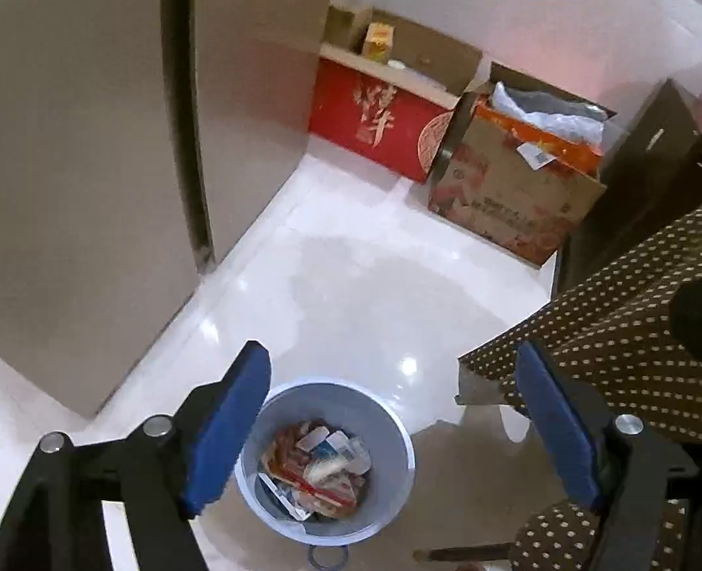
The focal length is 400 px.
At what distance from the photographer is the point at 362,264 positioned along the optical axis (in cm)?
101.7

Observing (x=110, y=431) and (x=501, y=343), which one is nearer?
(x=501, y=343)

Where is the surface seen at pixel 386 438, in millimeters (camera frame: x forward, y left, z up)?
(600, -51, -242)

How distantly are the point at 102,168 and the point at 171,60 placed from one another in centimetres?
18.0

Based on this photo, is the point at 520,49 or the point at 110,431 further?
the point at 520,49

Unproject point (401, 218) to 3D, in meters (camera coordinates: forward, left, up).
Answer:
(1.120, -0.143, 0.191)

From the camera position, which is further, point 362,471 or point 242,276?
point 242,276

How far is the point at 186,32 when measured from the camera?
0.455 meters

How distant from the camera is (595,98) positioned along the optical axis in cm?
91.8

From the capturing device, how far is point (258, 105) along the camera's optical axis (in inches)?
28.64

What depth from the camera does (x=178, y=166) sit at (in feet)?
2.086

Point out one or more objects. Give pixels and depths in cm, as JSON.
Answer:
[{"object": "bin", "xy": [326, 467], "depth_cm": 68.3}]

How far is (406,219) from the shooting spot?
111.9 centimetres

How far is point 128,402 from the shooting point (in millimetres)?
733

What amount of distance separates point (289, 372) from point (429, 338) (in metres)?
0.339

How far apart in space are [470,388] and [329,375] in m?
0.396

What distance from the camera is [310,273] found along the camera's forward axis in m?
0.978

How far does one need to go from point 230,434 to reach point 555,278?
47.38 inches
